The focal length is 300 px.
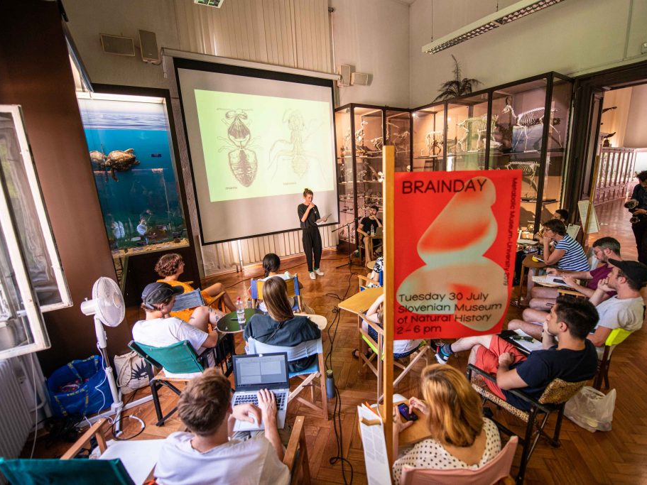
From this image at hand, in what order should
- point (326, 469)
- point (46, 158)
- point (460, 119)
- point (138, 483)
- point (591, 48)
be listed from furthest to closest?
point (460, 119) > point (591, 48) > point (46, 158) > point (326, 469) > point (138, 483)

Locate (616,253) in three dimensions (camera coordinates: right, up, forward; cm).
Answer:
(283, -11, 278)

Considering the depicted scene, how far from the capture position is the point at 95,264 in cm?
294

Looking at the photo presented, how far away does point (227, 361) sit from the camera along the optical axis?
113 inches

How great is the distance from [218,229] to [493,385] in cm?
444

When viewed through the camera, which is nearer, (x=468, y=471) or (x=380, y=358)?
(x=468, y=471)

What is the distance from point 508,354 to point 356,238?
4476 millimetres

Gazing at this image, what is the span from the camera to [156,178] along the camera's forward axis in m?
4.85

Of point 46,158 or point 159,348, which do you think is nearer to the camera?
point 159,348

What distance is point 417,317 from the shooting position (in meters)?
1.18

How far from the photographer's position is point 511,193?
1.12 m

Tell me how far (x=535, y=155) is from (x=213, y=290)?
5132 millimetres

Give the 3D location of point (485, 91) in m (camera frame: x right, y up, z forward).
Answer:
(2.79, 2.59, 5.08)

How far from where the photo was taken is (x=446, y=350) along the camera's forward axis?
2787mm

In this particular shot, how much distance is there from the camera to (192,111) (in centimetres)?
465

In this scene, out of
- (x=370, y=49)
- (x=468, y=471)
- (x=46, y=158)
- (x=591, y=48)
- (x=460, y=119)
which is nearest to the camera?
(x=468, y=471)

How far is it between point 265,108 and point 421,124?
3.41m

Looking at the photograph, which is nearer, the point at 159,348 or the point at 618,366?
the point at 159,348

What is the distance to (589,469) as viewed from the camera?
1.85 meters

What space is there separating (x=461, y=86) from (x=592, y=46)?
2.22m

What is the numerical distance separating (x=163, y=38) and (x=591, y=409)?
672cm

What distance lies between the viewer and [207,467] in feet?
3.98

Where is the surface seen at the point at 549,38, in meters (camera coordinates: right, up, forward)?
(3.69, 3.32, 4.77)
